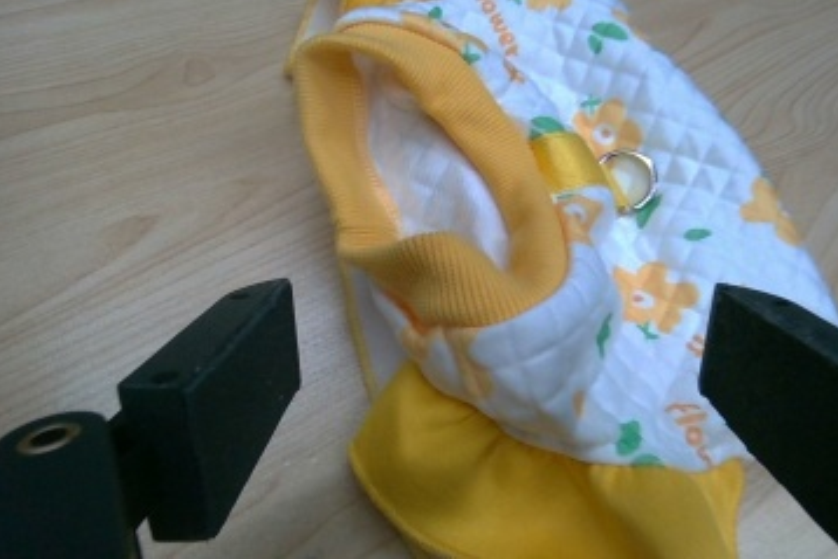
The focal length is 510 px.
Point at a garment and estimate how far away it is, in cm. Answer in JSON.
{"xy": [544, 447], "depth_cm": 12.8}
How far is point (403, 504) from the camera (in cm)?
12.3
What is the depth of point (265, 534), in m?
0.128
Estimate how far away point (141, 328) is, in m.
0.146
